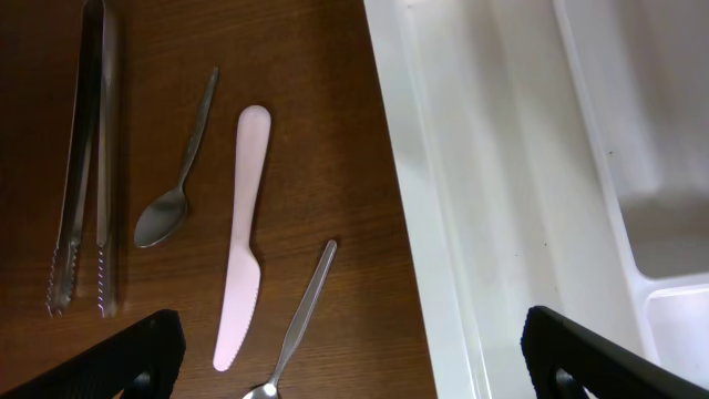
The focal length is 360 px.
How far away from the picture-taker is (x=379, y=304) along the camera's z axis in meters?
0.22

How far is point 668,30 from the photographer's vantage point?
0.681 ft

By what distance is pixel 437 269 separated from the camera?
6.75 inches

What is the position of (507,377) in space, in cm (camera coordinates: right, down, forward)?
(8.7, 10.1, 20.4)

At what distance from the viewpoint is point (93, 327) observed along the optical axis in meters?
0.26

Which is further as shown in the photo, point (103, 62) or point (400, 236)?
point (103, 62)

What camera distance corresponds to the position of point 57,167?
10.81 inches

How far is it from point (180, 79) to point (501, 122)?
22.7cm

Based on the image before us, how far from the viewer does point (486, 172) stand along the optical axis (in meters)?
0.22

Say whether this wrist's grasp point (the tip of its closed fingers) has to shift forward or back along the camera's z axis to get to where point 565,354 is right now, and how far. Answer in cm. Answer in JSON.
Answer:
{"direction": "back", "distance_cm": 1.8}

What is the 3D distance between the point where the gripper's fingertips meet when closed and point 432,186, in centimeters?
9.8

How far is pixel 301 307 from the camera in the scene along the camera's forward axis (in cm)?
23.0

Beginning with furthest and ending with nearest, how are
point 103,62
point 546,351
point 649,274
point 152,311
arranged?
point 103,62 > point 152,311 > point 649,274 > point 546,351

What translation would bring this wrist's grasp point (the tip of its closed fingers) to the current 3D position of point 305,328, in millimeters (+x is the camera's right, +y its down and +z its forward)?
(-32, 48, 133)

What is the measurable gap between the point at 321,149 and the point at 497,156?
11.1cm

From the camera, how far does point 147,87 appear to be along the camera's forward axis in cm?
26.8

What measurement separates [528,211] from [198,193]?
21.6 cm

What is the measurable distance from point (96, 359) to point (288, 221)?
0.565 ft

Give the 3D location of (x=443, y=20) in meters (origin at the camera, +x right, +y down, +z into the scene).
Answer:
(0.057, -0.117, 0.233)

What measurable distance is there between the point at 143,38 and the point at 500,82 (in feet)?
0.86

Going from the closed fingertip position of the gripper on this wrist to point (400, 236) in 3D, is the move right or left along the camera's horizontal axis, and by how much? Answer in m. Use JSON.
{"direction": "right", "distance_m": 0.028}

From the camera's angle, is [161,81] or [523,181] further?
[161,81]

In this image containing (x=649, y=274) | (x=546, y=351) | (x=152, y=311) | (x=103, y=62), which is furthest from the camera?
(x=103, y=62)

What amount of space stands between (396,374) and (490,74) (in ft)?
0.63

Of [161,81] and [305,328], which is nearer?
[305,328]

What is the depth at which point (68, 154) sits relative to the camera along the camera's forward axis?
0.899 ft

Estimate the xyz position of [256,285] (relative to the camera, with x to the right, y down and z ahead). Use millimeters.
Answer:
(-65, 56, 235)
